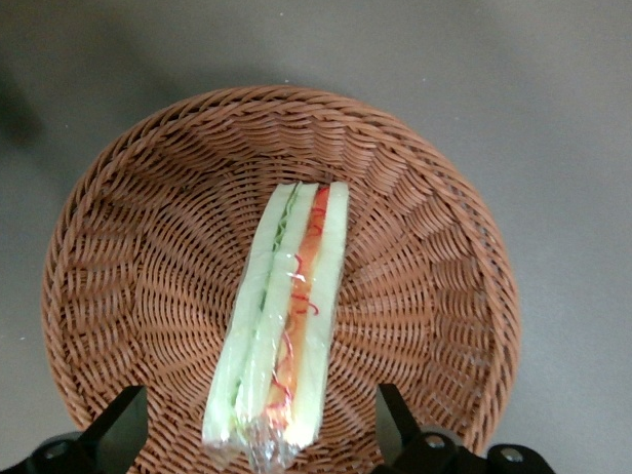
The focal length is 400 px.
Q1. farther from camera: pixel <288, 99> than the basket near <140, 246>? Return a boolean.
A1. False

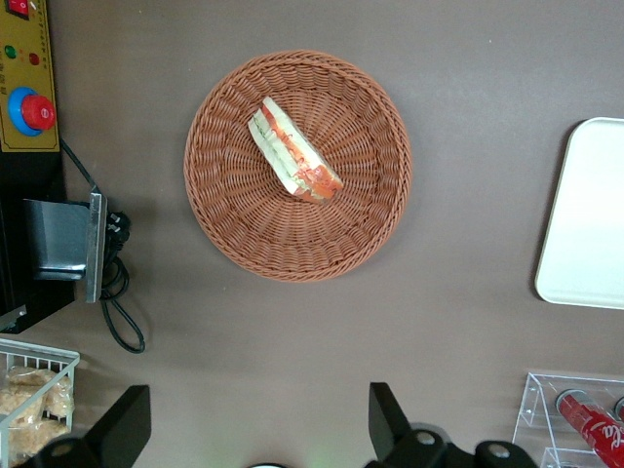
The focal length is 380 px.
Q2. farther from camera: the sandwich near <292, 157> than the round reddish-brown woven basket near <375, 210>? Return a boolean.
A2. False

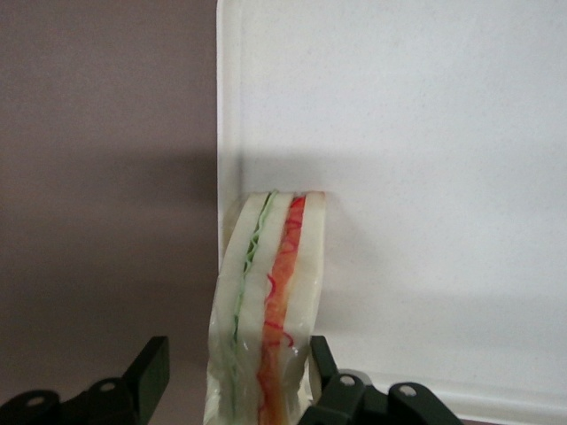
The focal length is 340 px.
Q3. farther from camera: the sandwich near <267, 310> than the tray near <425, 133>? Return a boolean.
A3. False

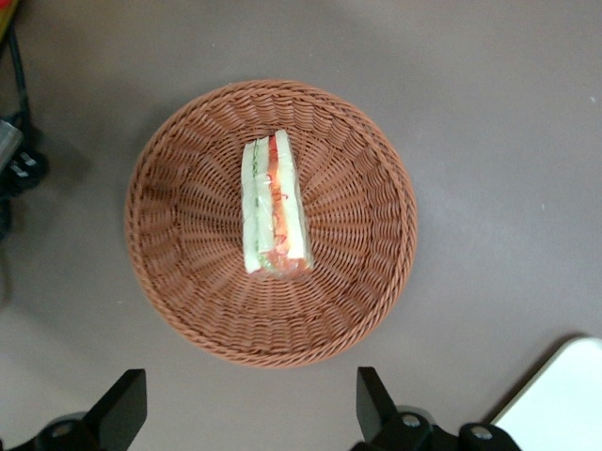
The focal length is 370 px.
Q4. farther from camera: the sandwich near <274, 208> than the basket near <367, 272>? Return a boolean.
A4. False

